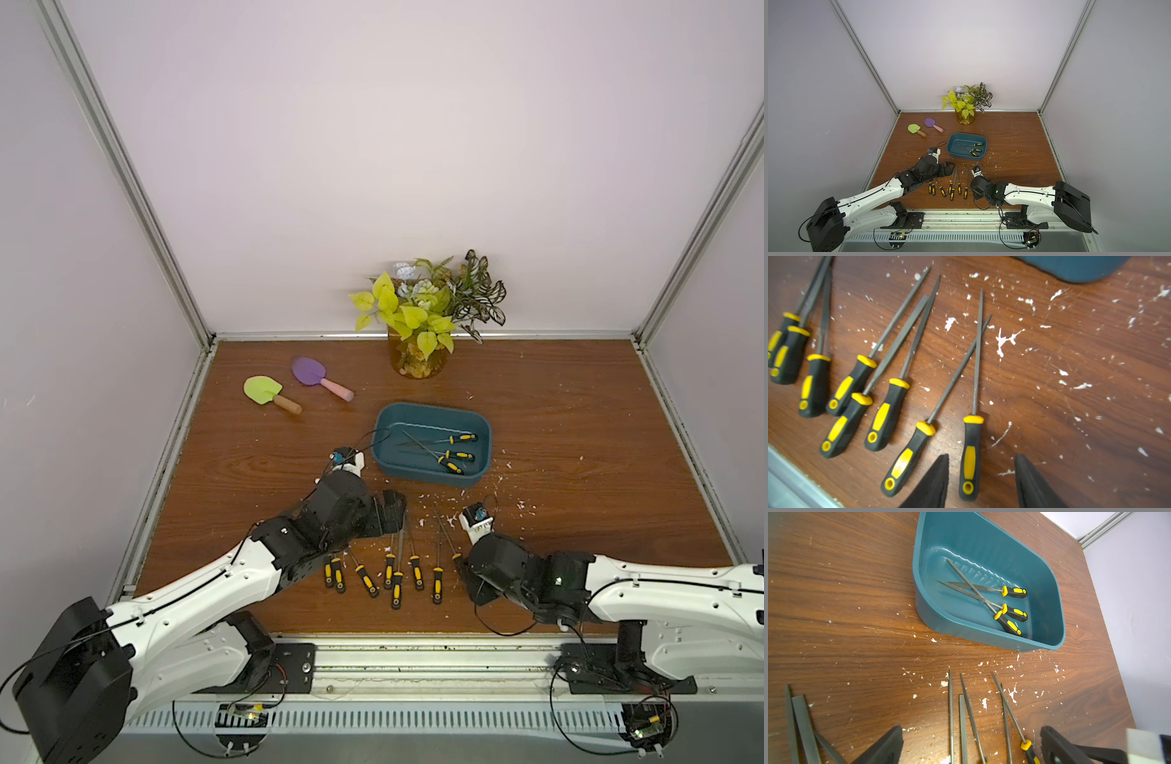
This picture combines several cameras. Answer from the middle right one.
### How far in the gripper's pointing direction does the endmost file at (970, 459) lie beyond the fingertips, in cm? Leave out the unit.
1.4

